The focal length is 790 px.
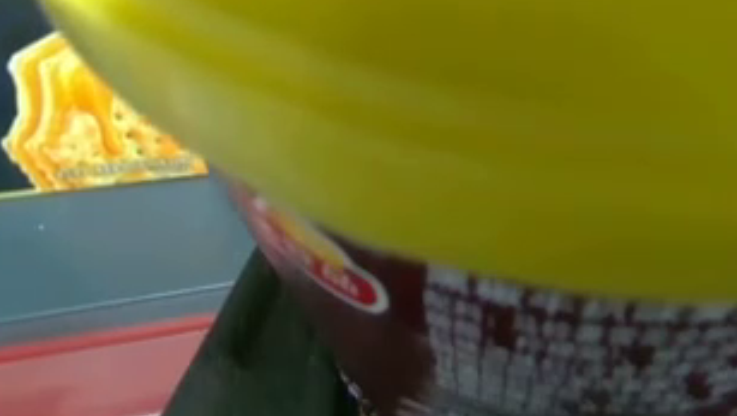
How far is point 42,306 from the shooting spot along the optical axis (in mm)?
297

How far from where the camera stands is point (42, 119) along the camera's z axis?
30.4cm

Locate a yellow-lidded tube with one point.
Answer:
(603, 333)

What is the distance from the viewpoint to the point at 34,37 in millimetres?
280

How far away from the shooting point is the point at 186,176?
335 mm

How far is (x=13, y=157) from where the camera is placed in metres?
0.32

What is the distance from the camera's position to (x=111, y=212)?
325 millimetres

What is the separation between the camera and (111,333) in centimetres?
29.0

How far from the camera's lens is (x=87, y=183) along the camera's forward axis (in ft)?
1.08

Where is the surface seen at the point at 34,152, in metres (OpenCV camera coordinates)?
(-0.125, -0.021, 0.315)
